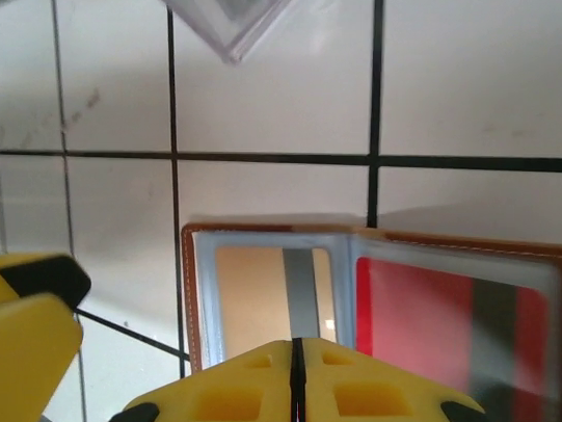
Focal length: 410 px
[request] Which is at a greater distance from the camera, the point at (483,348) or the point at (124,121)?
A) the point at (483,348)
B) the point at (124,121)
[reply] B
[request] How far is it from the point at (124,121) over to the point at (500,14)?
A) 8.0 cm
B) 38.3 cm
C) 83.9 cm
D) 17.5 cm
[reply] D
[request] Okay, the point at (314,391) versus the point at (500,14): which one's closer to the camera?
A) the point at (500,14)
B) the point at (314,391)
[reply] B
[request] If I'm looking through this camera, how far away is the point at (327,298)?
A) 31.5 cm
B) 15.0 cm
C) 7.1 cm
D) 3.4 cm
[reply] B
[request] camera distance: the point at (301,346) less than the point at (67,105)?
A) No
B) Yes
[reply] B
